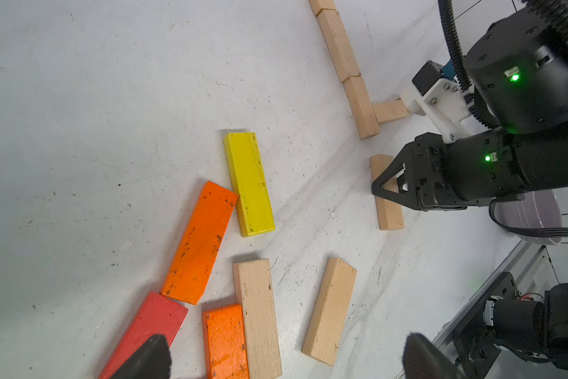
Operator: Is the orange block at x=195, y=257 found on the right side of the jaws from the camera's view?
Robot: No.
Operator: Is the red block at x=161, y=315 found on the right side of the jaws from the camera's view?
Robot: No.
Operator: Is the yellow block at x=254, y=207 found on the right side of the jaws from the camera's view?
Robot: No.
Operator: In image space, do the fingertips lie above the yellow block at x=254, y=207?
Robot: No.
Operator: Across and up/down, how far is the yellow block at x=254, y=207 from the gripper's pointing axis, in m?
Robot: Left by 0.023 m and down by 0.041 m.
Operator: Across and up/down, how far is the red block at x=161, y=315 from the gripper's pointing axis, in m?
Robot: Left by 0.083 m and down by 0.076 m.
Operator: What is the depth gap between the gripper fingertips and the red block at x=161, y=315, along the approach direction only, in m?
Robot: 0.075 m.
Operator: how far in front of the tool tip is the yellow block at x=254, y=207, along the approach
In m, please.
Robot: 0.154 m.
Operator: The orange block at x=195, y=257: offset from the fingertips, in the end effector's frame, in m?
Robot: Left by 0.065 m, down by 0.055 m and forward by 0.108 m.
